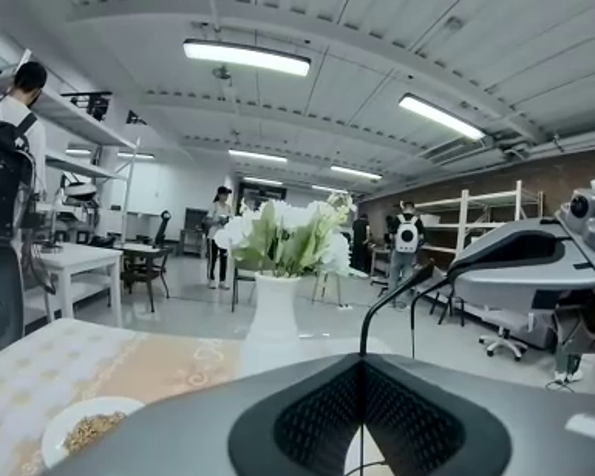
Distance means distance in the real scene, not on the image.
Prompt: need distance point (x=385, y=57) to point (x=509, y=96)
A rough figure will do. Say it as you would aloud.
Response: one hundred sixty-five centimetres

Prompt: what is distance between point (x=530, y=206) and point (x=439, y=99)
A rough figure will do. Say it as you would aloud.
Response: two hundred four centimetres

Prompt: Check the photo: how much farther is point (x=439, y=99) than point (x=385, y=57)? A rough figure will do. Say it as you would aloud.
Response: fifty-nine centimetres

